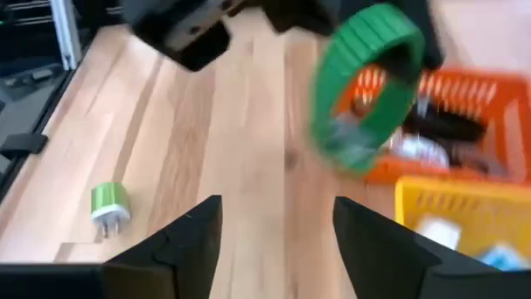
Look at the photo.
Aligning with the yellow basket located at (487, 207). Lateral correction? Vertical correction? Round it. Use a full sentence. Aiming the tool tip at the yellow basket located at (487, 207) without moving forward requires 0.16 m right and 0.05 m down.
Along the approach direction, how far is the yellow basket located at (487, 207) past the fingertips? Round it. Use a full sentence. The axial distance from the jaws to the yellow basket located at (487, 207) is 0.08 m.
